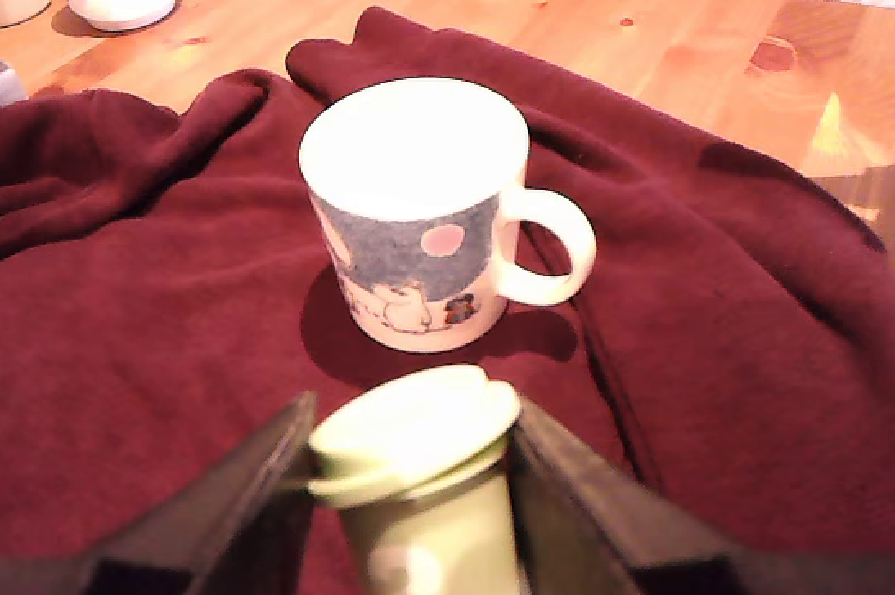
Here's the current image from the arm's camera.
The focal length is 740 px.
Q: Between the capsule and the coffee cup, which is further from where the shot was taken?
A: coffee cup
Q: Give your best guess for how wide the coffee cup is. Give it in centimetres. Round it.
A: 8
